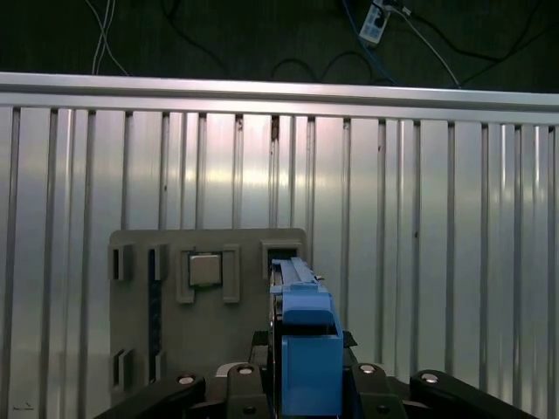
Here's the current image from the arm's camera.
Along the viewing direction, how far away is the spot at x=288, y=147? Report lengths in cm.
38.5 centimeters
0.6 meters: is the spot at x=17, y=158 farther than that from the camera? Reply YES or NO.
NO
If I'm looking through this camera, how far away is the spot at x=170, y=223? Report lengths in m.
0.376 meters
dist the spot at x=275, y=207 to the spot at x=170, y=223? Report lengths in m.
0.115 meters
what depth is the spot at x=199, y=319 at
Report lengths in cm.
36.4 centimeters
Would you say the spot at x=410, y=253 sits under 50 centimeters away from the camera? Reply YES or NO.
YES
